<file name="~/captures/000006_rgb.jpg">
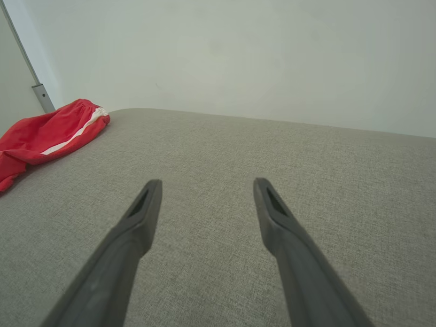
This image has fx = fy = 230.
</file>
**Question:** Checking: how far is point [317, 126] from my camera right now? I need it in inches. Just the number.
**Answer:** 15.0

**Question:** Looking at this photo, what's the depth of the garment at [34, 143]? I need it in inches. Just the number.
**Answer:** 15.4

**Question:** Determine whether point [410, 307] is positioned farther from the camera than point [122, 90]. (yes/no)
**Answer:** no

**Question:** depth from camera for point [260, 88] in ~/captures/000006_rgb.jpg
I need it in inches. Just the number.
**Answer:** 21.9

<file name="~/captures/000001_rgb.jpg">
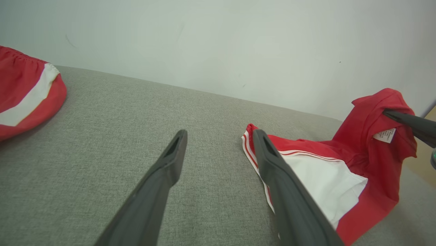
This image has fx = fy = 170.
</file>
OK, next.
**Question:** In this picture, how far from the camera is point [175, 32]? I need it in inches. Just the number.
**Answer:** 20.1

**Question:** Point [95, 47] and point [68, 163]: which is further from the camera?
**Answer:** point [95, 47]

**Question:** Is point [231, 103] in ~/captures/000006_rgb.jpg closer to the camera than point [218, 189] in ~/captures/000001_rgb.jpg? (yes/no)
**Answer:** no

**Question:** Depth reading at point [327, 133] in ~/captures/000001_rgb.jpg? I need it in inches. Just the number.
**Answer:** 16.5

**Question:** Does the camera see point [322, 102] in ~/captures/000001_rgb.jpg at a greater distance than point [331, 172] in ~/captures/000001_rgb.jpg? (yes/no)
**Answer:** yes

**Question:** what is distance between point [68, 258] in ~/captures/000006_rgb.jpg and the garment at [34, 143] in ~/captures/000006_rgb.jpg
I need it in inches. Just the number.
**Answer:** 11.2

